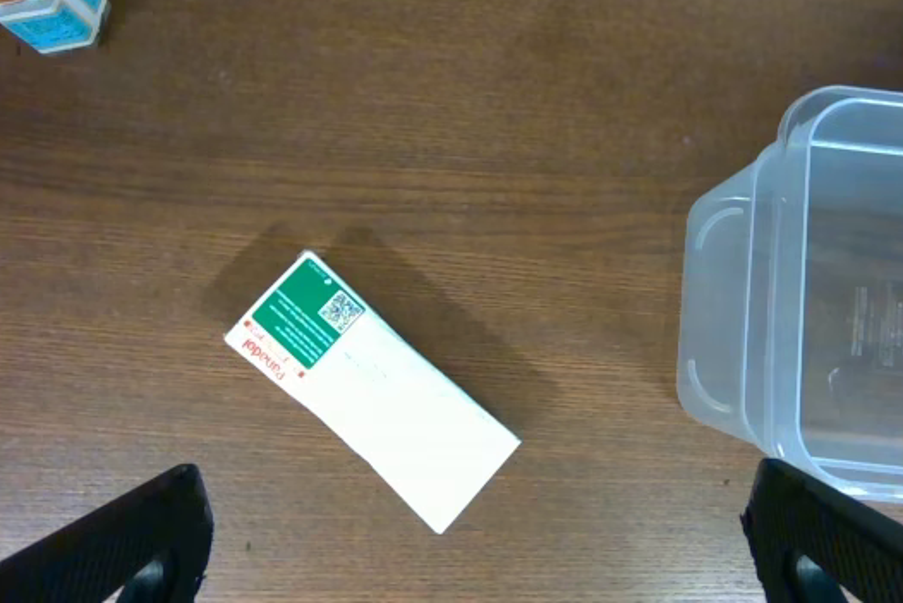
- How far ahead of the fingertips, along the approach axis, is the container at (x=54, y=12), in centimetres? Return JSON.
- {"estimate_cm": 18.9}
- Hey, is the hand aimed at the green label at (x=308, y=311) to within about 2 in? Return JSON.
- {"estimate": false}
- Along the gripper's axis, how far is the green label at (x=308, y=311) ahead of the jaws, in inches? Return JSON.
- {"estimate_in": 5.2}
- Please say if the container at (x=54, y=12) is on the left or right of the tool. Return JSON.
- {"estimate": "left"}
